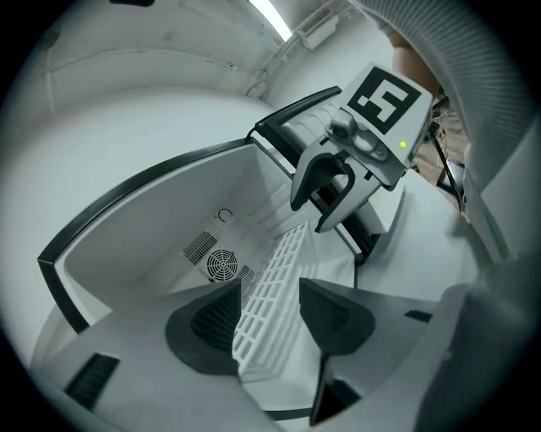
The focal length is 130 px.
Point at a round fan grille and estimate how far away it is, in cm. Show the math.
Position in the image: (221, 265)
Endpoints: (206, 264), (237, 264)
Size in the image = 237 - 206 = 31 px
True size ≈ 8.0 cm
Distance from the camera = focal length · true size / size in the image = 130 · 8.0 / 31 = 33.5 cm
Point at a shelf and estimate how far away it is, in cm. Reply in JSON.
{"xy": [275, 296], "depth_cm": 19.7}
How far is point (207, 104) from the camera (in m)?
1.265
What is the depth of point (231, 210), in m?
0.398
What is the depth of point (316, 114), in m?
0.289
